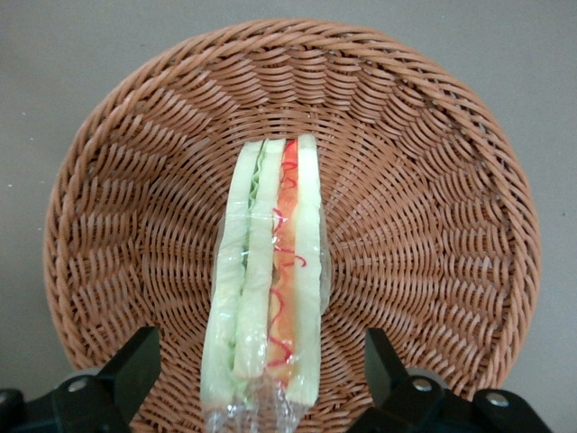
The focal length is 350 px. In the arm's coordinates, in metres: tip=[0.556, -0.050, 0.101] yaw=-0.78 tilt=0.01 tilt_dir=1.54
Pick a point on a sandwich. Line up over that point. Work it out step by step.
Sandwich: at (270, 289)
Where the gripper would land: (265, 333)
Offset right in the image ≈ 0.003 m
Offset up in the image ≈ 0.023 m
Image right, in the arm's axes = (cos(yaw), sin(yaw)) = (cos(-0.78), sin(-0.78)) = (0.711, -0.703)
Image up, in the arm's axes = (-sin(yaw), cos(yaw)) = (0.703, 0.711)
Move = offset right * image right + offset up * image up = 0.003 * (0.711, -0.703) + 0.023 * (0.703, 0.711) = (0.018, 0.014) m
New position = tip + move = (0.556, -0.050) + (0.018, 0.014) = (0.574, -0.036) m
Distance to move = sqrt(0.018^2 + 0.014^2) = 0.023 m
Lined up already (within 0.02 m)? 0.023 >= 0.02, so no
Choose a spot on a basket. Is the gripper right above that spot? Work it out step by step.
Basket: at (432, 180)
Where the gripper would land: (265, 333)
Offset right in the image ≈ 0.108 m
Offset up in the image ≈ 0.066 m
Image right, in the arm's axes = (cos(yaw), sin(yaw)) = (cos(-0.78), sin(-0.78)) = (0.711, -0.703)
Image up, in the arm's axes = (-sin(yaw), cos(yaw)) = (0.703, 0.711)
Move = offset right * image right + offset up * image up = 0.108 * (0.711, -0.703) + 0.066 * (0.703, 0.711) = (0.123, -0.029) m
New position = tip + move = (0.556, -0.050) + (0.123, -0.029) = (0.679, -0.079) m
Distance to move = sqrt(0.123^2 + (-0.029)^2) = 0.126 m
Lined up (within 0.02 m)? 0.126 >= 0.02, so no
